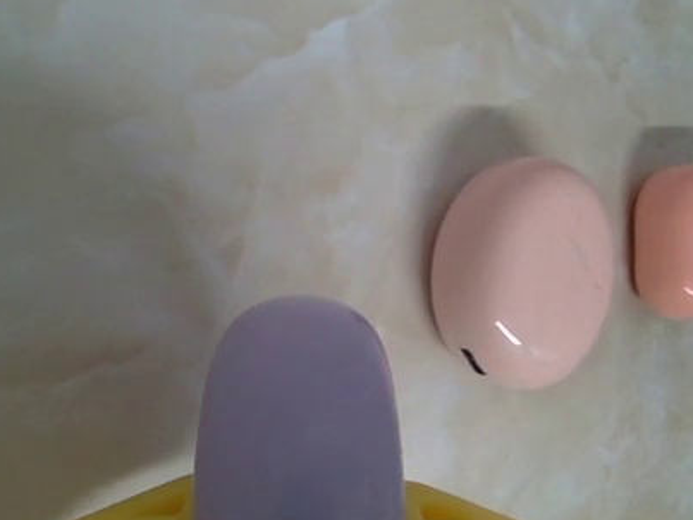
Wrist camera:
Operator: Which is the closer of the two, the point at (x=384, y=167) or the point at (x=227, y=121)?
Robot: The point at (x=227, y=121).
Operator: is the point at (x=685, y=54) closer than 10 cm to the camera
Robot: Nope.
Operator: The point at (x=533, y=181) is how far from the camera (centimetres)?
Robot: 13.7 cm.
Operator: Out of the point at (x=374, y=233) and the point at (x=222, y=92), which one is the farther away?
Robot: The point at (x=374, y=233).
